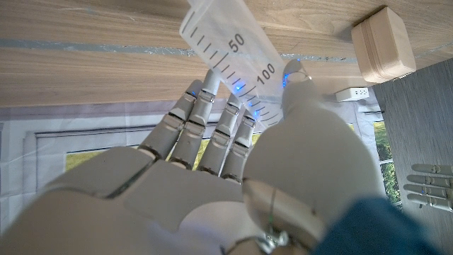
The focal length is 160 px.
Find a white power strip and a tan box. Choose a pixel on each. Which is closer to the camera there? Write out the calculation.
White power strip: pixel (352, 94), depth: about 74.4 cm
Tan box: pixel (386, 59), depth: about 25.2 cm
Depths: 25.2 < 74.4
Closer: tan box
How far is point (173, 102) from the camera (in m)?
0.519
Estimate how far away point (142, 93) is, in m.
0.424
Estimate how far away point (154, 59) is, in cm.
29.0
